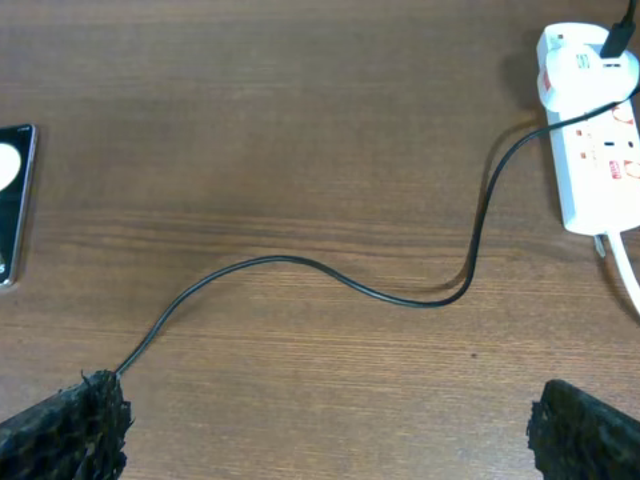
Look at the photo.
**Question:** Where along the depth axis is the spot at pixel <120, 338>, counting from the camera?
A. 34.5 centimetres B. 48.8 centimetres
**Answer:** A. 34.5 centimetres

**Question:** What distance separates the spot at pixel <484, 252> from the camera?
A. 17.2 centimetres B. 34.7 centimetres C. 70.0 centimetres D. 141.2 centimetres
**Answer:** B. 34.7 centimetres

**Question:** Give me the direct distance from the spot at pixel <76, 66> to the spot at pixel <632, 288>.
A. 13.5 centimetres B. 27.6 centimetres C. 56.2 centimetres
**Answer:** C. 56.2 centimetres

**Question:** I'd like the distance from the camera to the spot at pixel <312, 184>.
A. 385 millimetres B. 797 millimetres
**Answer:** A. 385 millimetres

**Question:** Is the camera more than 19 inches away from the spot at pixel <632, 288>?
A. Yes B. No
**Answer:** B. No

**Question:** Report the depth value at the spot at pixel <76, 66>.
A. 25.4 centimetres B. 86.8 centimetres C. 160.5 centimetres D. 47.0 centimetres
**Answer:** D. 47.0 centimetres

